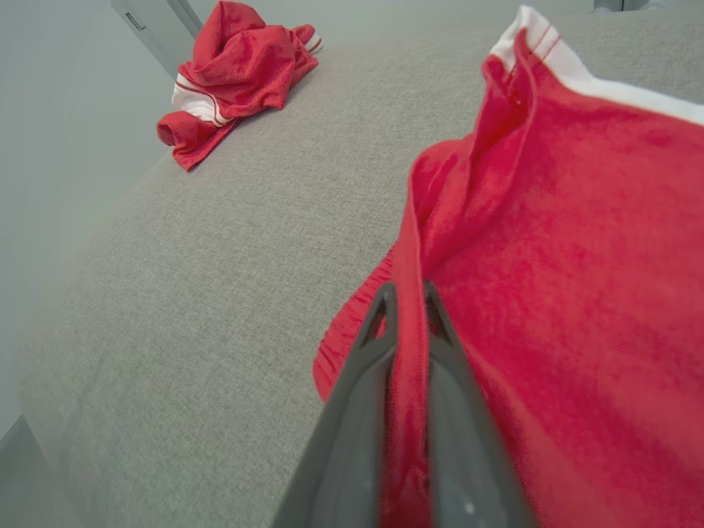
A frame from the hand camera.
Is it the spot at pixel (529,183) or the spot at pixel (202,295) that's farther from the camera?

spot at pixel (202,295)

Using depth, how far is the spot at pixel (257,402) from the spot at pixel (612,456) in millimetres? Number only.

151

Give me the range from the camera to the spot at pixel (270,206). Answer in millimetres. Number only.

265

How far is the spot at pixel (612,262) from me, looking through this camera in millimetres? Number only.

130

